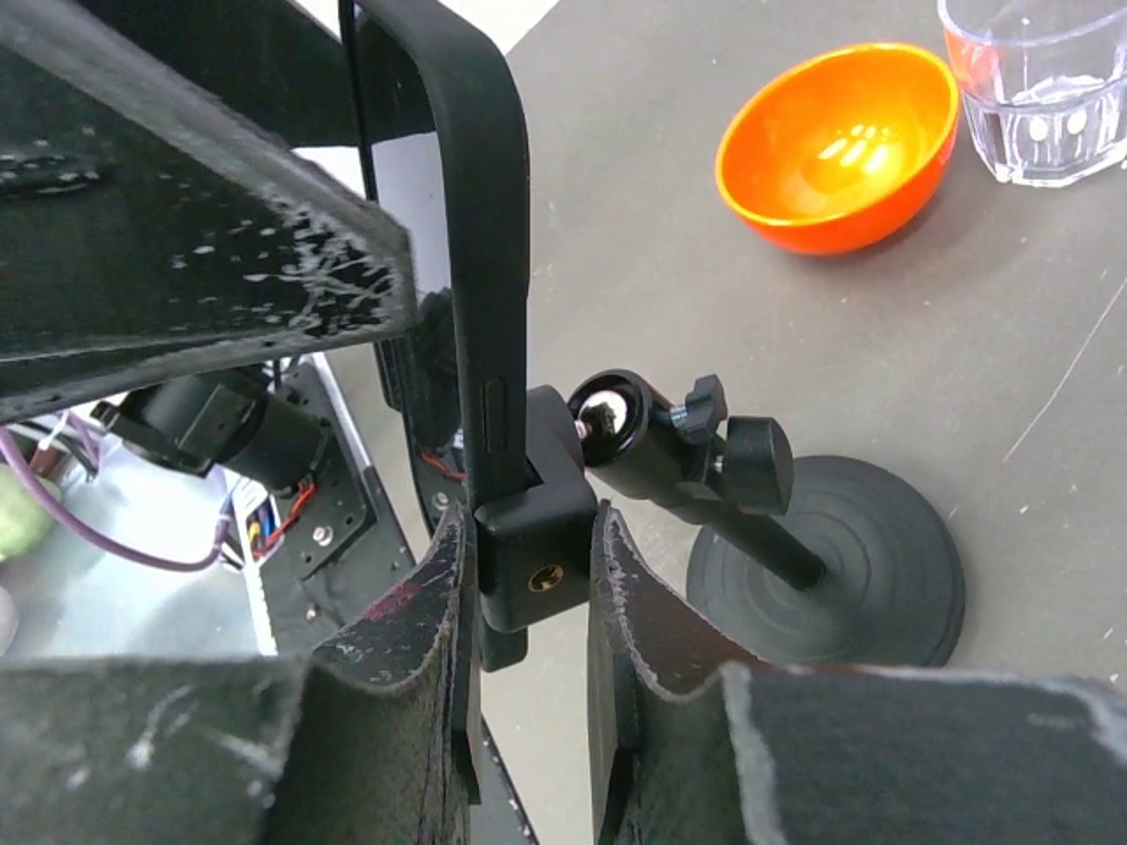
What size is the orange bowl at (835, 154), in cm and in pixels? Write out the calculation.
Physical span ≈ 10.9 cm
Edge pixels: (759, 231), (934, 55)
Apparent span = √((934 - 759)² + (231 - 55)²) = 248 px
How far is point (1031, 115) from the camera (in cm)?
29.2
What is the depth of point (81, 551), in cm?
66.1
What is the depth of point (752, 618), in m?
0.302
